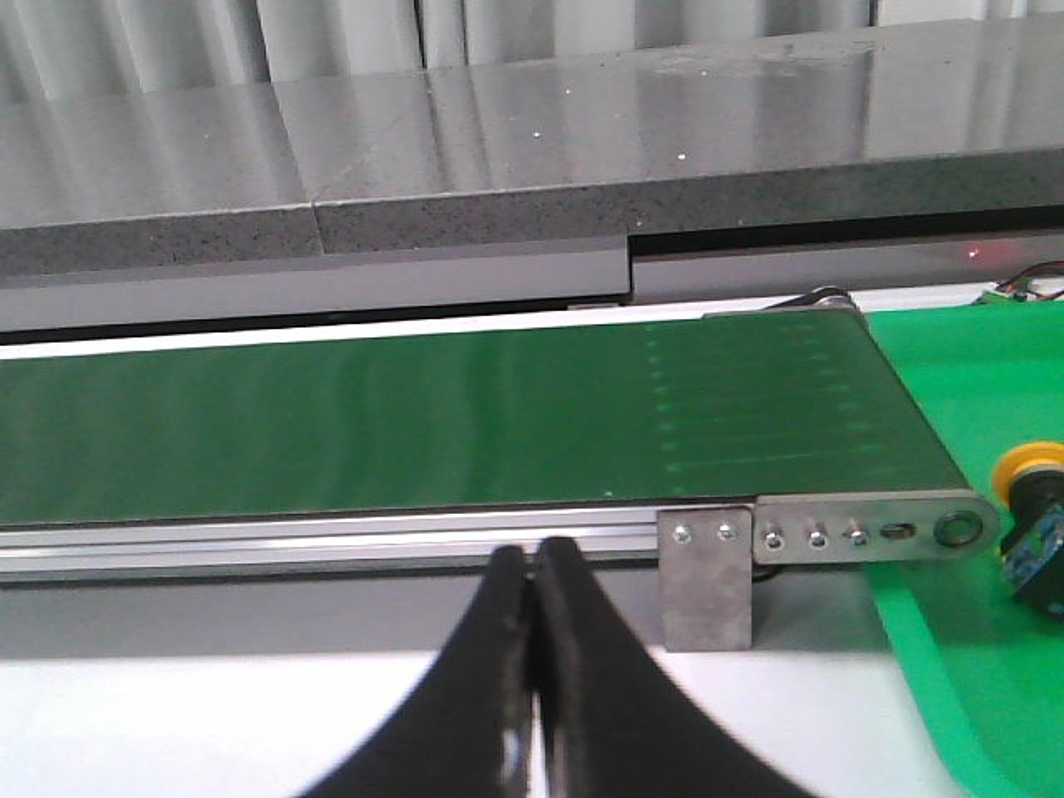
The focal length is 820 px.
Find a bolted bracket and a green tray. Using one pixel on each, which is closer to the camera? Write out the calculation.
Bolted bracket: at (704, 541), depth ≈ 29.8 cm
Green tray: at (981, 366), depth ≈ 48.0 cm
Compare the depths: 29.8 < 48.0
Answer: bolted bracket
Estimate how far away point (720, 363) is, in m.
0.381
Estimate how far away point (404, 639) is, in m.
0.347
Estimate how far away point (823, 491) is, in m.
0.291
